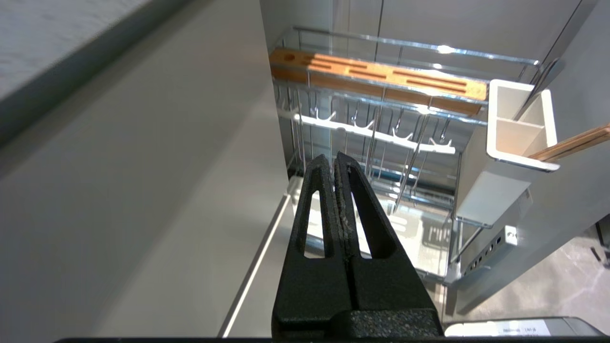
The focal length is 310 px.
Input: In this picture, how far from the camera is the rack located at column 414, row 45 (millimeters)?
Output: about 641 mm
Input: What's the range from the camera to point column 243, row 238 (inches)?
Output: about 16.0 in
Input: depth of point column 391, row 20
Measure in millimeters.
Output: about 624 mm
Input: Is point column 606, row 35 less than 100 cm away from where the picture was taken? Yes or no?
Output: yes
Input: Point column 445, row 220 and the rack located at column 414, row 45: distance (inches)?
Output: about 16.8 in
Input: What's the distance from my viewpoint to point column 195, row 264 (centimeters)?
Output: about 30.2 cm
